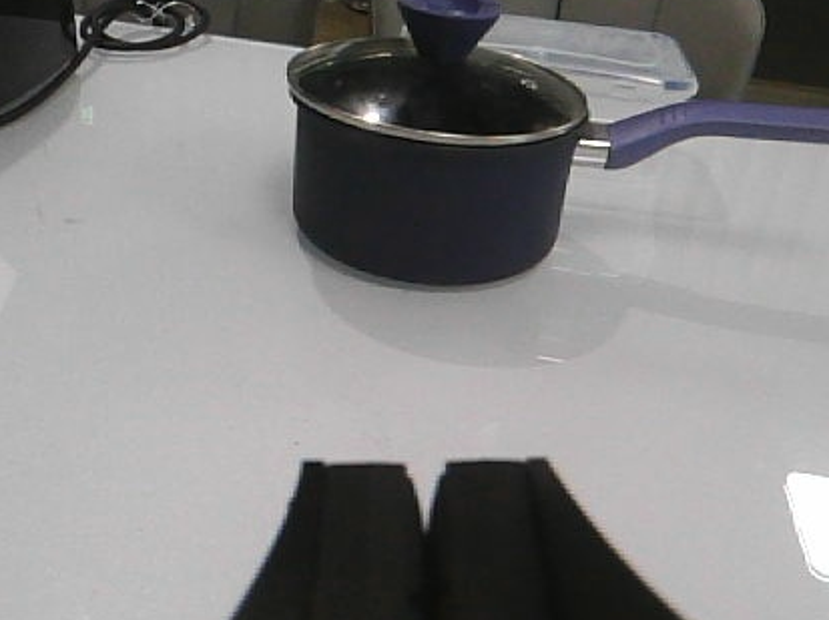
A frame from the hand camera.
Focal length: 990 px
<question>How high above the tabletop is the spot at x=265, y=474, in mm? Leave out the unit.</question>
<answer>0</answer>
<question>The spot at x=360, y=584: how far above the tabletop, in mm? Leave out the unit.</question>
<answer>197</answer>
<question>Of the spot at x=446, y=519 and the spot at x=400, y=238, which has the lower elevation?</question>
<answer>spot at x=400, y=238</answer>
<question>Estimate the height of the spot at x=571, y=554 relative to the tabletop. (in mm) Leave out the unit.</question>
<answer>199</answer>
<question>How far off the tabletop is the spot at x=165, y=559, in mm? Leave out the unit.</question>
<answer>0</answer>
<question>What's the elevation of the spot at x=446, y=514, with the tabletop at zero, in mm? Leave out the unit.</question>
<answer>195</answer>
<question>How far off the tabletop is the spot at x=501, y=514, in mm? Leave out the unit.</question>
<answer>196</answer>
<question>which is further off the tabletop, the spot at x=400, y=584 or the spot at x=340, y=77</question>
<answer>spot at x=400, y=584</answer>
